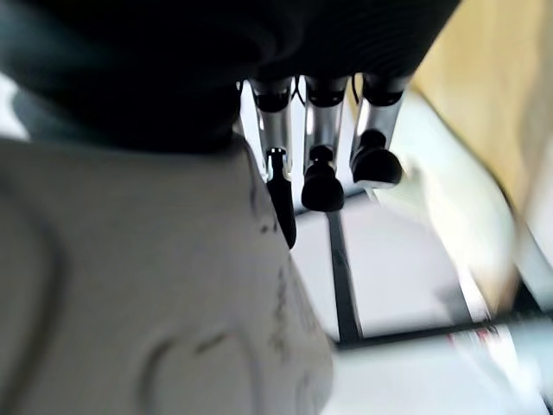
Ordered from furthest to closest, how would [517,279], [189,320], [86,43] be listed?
[517,279], [189,320], [86,43]

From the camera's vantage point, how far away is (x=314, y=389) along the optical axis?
4.34 inches

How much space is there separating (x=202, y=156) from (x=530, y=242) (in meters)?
0.221

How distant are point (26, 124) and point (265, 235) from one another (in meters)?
0.060

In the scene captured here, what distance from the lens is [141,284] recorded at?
5.6 centimetres

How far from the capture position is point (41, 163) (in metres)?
0.047

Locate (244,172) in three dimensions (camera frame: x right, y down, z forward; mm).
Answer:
(-5, -13, 74)

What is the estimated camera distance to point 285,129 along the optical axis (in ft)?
0.463

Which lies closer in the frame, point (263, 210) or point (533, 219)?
point (263, 210)

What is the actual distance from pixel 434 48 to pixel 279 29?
248 mm

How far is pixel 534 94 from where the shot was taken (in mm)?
133

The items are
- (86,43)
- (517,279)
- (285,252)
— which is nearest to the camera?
(86,43)

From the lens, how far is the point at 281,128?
5.47 inches

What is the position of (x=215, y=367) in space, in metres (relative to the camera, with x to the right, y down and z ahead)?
(-0.012, 0.037, 0.068)

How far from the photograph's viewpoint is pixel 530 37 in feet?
0.398

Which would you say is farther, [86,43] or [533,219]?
[533,219]

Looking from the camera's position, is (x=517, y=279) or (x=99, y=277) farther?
(x=517, y=279)

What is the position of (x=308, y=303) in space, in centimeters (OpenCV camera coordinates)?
(1.8, 3.3, 10.7)

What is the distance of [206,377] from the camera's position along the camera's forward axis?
6.6cm

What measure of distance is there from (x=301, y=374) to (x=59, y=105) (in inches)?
4.17

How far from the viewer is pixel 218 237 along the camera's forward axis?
0.233 ft

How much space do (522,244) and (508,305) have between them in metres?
0.073

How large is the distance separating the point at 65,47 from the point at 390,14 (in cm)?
5.6
